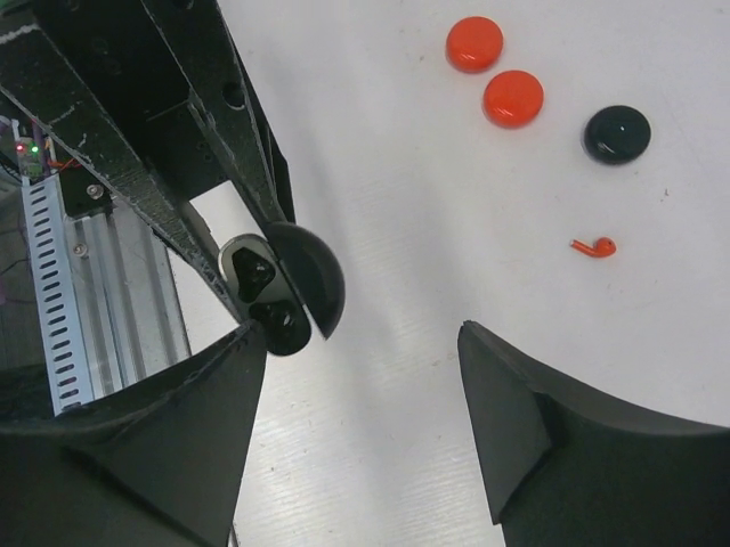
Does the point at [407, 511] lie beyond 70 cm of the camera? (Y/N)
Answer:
N
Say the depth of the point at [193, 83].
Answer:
That's 14.9 cm.
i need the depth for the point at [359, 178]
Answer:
The point at [359, 178] sits about 38.6 cm away.
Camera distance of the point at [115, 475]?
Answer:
6.0 cm from the camera.
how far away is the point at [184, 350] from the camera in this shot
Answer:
The depth is 37.6 cm.
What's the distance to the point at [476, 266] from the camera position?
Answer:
Around 35.9 cm.
